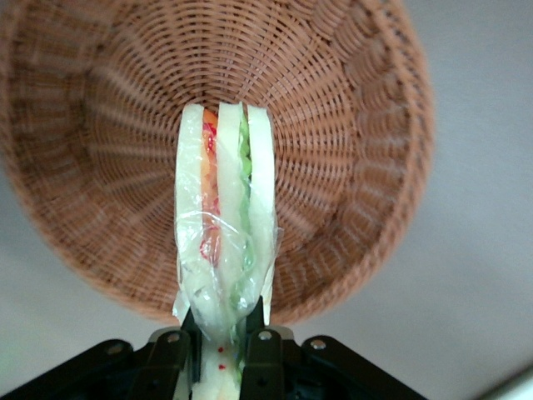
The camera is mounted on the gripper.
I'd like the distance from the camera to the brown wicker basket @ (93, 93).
approx. 9.7in

